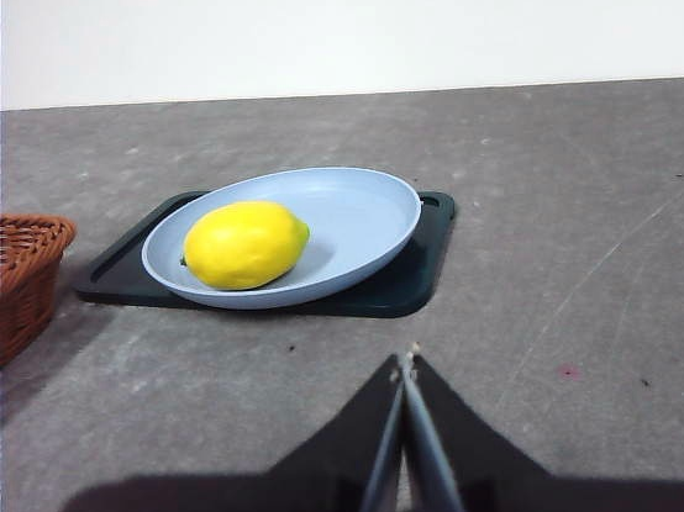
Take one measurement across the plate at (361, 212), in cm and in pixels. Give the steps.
Physical span ≈ 19.0 cm
Edge pixels: (145, 271), (420, 207)
Span in pixels = √((420 - 145)² + (271 - 207)²) = 282 px
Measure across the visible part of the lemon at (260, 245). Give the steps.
Physical span ≈ 7.4 cm
Edge pixels: (184, 245), (304, 245)
Span in pixels = 304 - 184 = 120 px
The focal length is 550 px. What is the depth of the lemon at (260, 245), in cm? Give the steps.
Depth = focal length × physical span / span in pixels = 550 × 7.4 / 120 = 33.9 cm
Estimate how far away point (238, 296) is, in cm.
33.4
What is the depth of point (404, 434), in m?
0.12
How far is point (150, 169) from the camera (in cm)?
61.7
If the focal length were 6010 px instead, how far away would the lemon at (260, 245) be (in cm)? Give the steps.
Depth = focal length × physical span / span in pixels = 6010 × 7.4 / 120 = 370.6 cm
